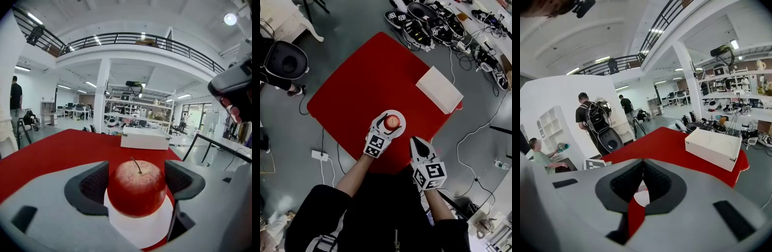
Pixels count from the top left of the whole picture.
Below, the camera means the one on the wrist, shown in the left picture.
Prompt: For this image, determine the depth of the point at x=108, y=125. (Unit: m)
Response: 2.318

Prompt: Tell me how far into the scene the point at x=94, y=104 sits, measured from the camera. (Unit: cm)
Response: 205.4

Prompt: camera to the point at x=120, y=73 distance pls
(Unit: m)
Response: 3.161

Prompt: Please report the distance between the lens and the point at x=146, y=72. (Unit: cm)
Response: 267.4

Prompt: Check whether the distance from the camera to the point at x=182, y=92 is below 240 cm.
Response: No.

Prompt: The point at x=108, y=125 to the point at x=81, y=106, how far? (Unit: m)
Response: 4.539

